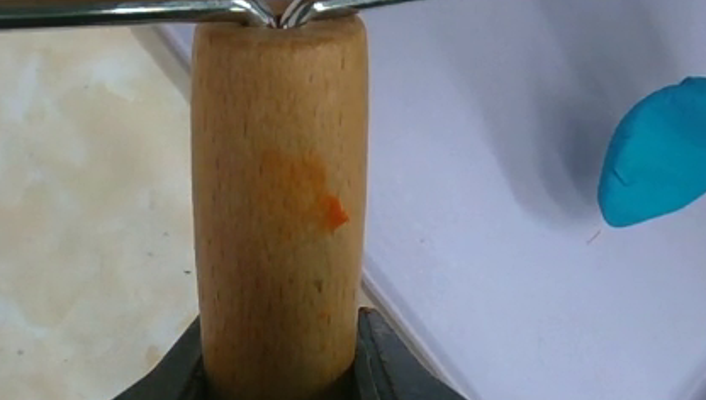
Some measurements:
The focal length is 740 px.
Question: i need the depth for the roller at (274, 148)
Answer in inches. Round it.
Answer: 4 in

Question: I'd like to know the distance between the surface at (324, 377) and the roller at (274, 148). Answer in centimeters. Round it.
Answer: 4 cm

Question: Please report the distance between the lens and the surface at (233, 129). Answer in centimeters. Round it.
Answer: 9 cm

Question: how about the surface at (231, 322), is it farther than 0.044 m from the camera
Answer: yes

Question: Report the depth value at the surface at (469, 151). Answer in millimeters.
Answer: 289 mm

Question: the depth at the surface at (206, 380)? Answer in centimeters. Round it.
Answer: 11 cm

